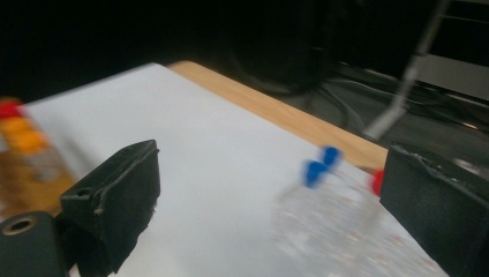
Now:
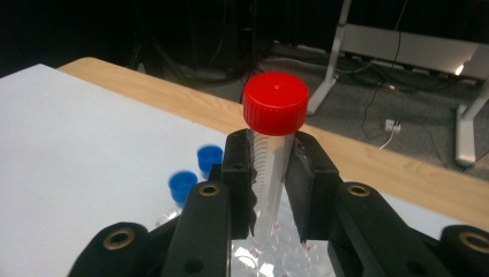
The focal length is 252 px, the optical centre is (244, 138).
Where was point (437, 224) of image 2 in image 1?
out of view
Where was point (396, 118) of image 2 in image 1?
[474, 161]
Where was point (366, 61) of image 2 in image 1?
[442, 94]
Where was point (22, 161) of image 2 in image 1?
[150, 137]
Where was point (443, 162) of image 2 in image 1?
out of view
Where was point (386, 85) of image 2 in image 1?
[466, 124]
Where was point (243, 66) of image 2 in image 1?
[309, 84]
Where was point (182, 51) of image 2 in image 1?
[254, 63]
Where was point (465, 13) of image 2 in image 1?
out of view
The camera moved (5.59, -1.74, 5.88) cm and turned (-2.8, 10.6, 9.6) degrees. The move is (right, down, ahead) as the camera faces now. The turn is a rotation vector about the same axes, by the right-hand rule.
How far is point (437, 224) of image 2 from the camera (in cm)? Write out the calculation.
In image 1: out of view, so can't triangulate
Depth by eye ≈ 24.8 cm
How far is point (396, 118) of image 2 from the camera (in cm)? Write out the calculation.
In image 1: (474, 161)
Lens distortion: small
Corrected for the turn = (474, 161) rotated by (2.8, -10.6, -9.6) degrees = (400, 116)
Shift in x = 400 − 396 = 4 px, too small to triangulate
Depth by eye ≈ 137.6 cm
